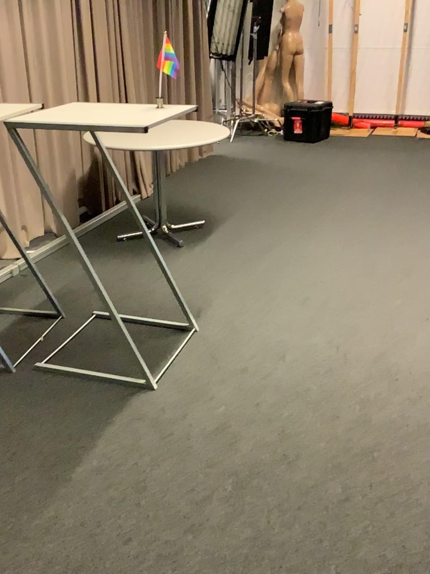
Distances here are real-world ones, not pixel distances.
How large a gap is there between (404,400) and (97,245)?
2.48 metres

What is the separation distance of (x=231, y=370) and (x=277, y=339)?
36 centimetres

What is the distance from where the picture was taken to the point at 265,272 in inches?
155

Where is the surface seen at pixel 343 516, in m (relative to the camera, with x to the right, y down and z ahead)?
(0.40, 0.72, 2.06)

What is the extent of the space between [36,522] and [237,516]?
633 millimetres

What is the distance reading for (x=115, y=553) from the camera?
1.91 metres

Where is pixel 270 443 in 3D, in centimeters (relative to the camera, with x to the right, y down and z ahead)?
(21, 58, 241)

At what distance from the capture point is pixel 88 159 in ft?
15.8

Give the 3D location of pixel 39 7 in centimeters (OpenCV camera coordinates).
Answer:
(-112, -179, 410)

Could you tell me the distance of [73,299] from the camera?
11.7 feet

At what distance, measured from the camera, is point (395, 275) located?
12.8ft

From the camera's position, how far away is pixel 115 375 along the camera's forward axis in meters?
2.84

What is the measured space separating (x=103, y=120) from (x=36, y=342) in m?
1.12

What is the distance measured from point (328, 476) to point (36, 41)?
330 cm

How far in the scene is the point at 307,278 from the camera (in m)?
3.85

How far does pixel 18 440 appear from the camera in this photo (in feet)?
7.91

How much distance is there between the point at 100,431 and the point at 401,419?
1167 mm

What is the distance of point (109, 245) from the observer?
4421mm
